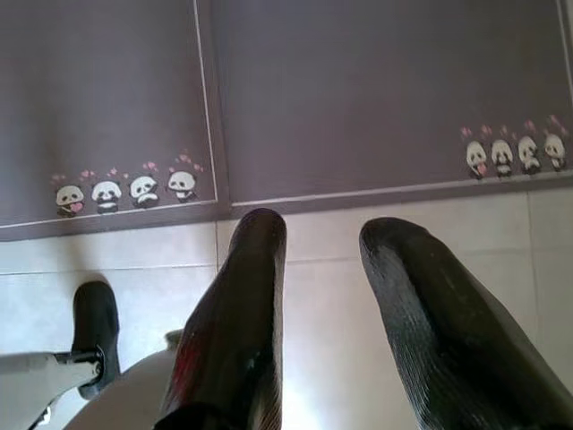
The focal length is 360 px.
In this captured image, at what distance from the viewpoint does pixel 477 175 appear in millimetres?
665

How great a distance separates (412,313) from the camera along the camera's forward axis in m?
0.068

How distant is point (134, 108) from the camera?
648 mm

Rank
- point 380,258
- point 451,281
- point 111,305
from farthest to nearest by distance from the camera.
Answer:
point 111,305
point 380,258
point 451,281

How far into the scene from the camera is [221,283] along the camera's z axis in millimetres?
68

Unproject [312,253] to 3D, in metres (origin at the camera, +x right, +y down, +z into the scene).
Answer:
(0.045, 0.076, 0.646)

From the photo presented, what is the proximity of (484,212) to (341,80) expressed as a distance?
0.360 metres

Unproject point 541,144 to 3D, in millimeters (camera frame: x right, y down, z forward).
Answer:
(476, -125, 673)

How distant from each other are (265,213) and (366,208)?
575 mm

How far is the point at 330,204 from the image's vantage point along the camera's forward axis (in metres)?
0.650

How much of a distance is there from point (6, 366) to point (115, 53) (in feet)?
1.728

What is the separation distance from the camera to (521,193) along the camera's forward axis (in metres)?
0.669

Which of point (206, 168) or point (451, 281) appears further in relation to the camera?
point (206, 168)

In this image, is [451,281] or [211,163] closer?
[451,281]

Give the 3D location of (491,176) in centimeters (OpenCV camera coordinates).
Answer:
(37.8, -6.5, 66.6)

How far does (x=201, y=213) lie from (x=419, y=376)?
1.967 ft

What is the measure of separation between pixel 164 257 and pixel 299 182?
27.3 cm

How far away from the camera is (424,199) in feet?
2.161

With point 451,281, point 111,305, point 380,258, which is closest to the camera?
point 451,281

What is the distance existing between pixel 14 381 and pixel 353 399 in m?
0.501

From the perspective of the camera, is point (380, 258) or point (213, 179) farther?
point (213, 179)

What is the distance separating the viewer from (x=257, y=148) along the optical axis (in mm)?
651

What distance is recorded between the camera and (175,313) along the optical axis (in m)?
0.630
